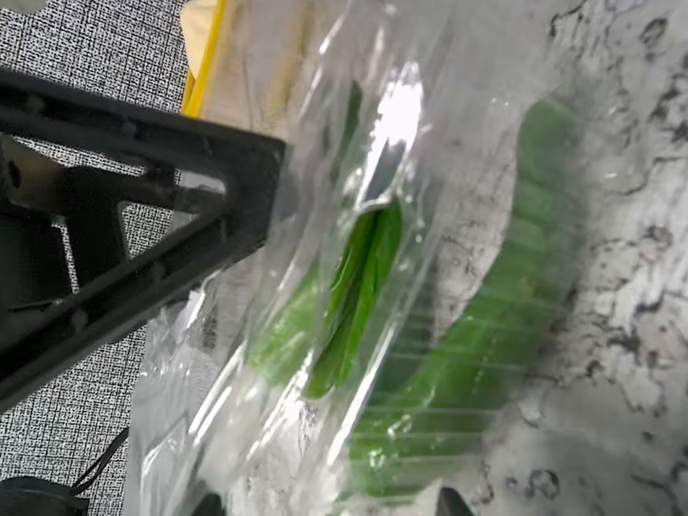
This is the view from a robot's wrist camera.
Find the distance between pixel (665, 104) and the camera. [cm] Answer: About 9.9 centimetres.
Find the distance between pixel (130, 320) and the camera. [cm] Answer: About 8.5 centimetres.
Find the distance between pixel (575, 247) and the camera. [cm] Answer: About 10.9 centimetres.
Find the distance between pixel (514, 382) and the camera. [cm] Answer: About 11.3 centimetres.
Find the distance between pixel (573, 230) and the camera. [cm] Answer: About 11.0 centimetres.
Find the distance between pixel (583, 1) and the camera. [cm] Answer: About 12.5 centimetres.
